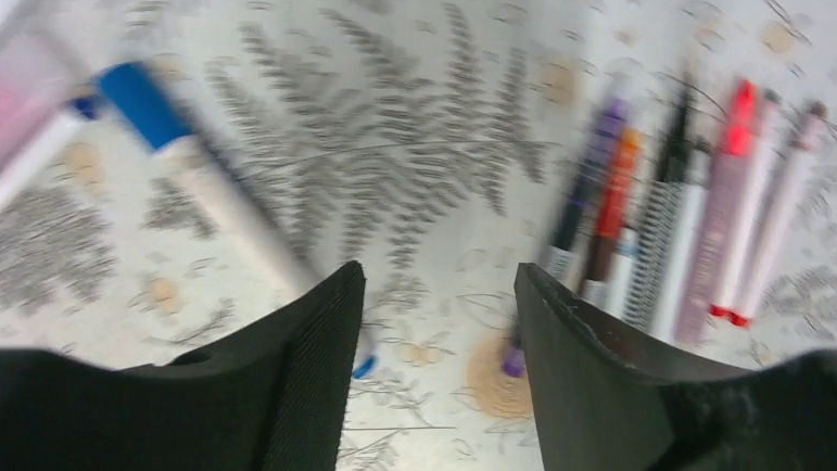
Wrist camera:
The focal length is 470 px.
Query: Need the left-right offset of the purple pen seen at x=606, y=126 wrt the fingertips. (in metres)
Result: 0.061 metres to the right or so.
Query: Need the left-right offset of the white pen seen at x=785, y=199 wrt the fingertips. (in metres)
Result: 0.129 metres to the right or so.
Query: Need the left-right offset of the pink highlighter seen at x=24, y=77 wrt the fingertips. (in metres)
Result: 0.150 metres to the left or so.
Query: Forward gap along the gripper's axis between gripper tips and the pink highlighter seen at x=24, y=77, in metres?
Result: Roughly 0.064 metres ahead of the tips.
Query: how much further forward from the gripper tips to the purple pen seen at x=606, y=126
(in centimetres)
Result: About 5.4 centimetres.
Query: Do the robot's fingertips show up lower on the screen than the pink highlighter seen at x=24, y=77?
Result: Yes.
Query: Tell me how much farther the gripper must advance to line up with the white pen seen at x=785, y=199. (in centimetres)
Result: Roughly 3.4 centimetres.
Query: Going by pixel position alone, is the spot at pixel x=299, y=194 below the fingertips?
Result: No.
